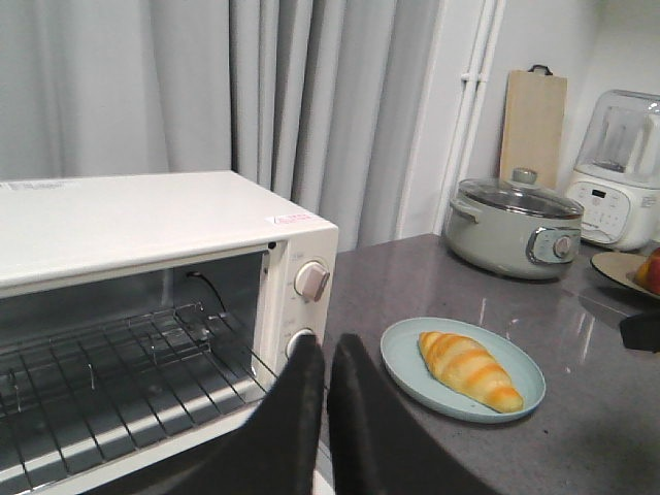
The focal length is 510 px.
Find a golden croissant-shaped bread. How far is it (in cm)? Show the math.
Position in the image: (457, 360)
Edge pixels: (419, 342), (518, 392)
Size in the image = sqrt((518 - 419)^2 + (392 - 342)^2) = 111 px
Real size: about 12.9 cm
Distance = focal length * real size / size in the image = 510 * 12.9 / 111 = 59.3 cm
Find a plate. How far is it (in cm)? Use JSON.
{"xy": [404, 363], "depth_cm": 62.8}
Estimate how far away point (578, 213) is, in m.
0.91
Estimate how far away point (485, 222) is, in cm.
92.6
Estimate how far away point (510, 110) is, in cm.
114.9
